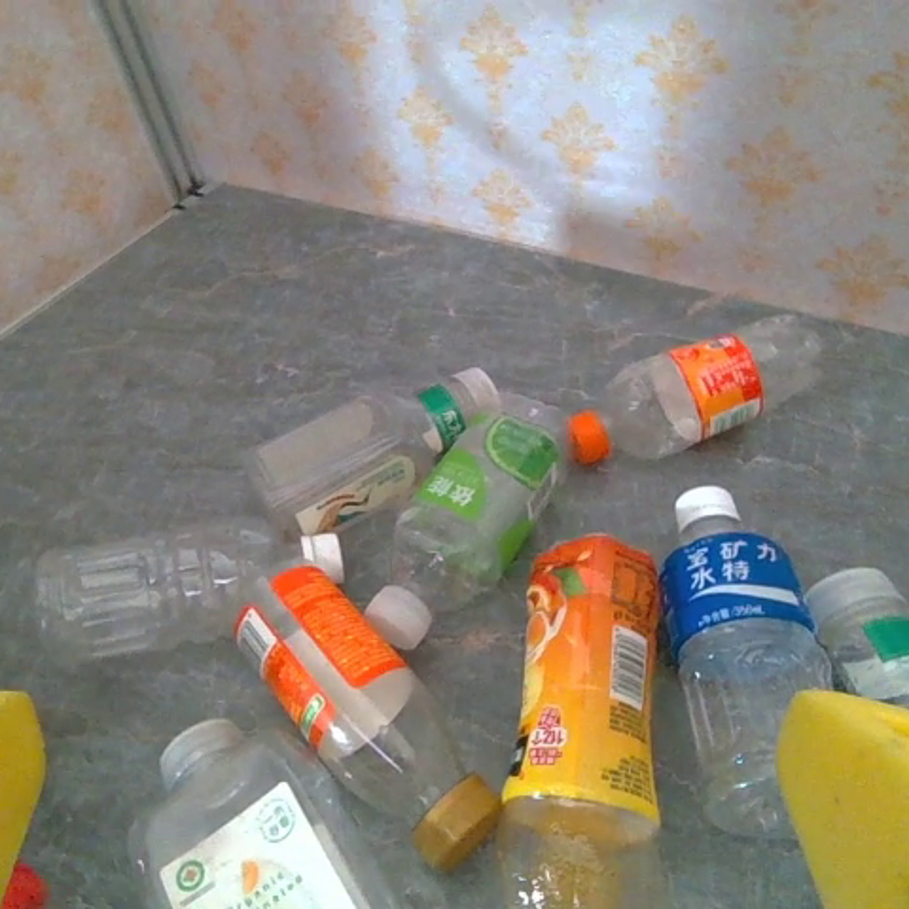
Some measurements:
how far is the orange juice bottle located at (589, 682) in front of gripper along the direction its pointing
16.9 cm
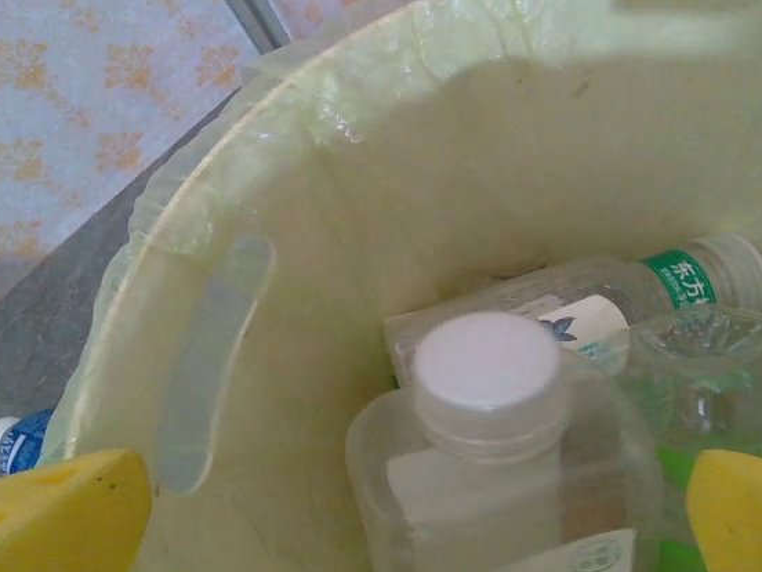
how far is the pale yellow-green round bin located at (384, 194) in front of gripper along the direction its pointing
14.1 cm
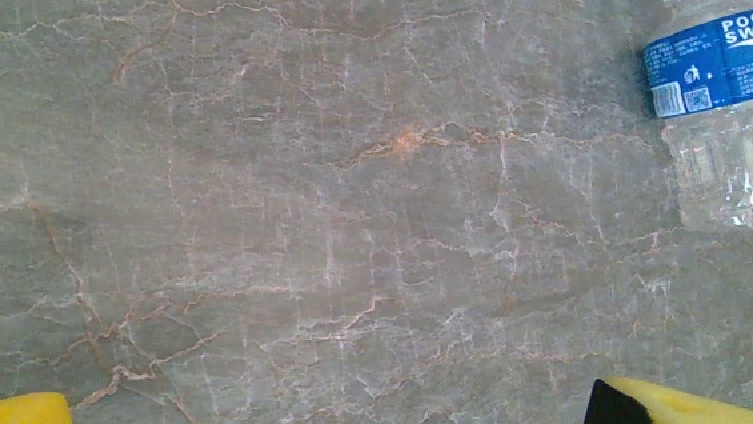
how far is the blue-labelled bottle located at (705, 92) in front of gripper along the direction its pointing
22.4 cm
